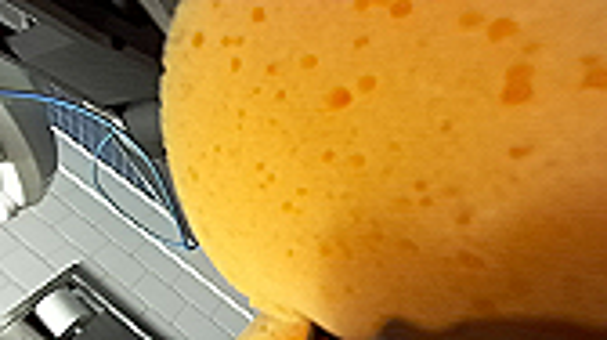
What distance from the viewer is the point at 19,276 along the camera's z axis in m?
0.943

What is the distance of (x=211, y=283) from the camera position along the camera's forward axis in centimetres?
108.7

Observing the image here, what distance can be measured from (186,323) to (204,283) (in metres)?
0.133

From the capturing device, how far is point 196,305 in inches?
41.37

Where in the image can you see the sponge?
(388,164)

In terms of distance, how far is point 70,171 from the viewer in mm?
1122

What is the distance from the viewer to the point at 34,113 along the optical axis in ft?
1.772

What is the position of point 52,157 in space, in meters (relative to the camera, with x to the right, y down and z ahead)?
(-0.423, -0.027, 0.548)

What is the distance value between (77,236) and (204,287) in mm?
456

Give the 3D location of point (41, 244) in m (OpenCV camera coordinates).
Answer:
(-0.816, 0.230, 1.010)

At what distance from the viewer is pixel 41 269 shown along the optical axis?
97.2 cm

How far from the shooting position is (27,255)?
3.213 ft

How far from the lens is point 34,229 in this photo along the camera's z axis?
1.025 m
